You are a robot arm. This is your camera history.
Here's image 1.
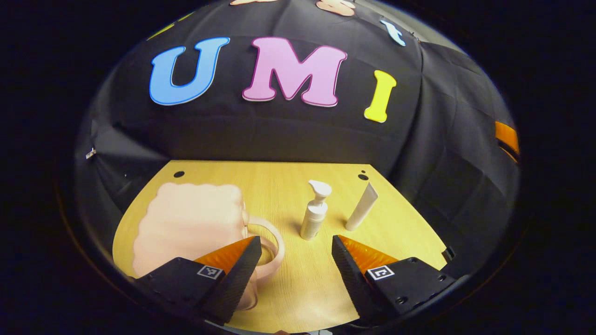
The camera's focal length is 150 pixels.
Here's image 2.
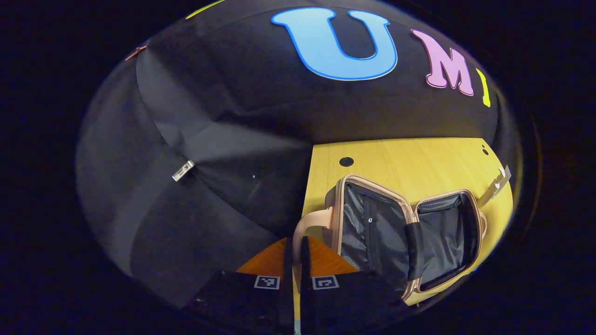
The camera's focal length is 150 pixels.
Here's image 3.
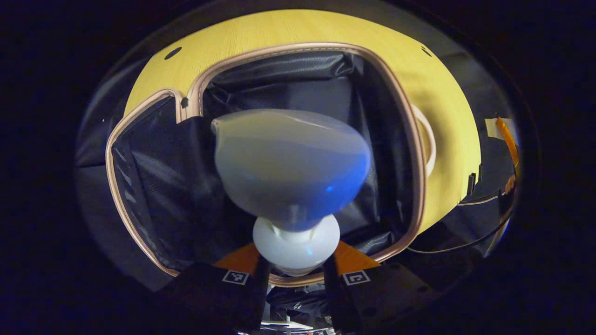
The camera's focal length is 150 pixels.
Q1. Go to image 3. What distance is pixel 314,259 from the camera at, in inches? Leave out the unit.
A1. 3.1

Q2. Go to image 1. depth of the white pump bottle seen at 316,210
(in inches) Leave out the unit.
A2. 11.2

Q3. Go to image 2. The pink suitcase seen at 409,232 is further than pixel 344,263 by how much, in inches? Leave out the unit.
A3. 4.1

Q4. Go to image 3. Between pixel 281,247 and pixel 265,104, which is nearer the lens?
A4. pixel 281,247

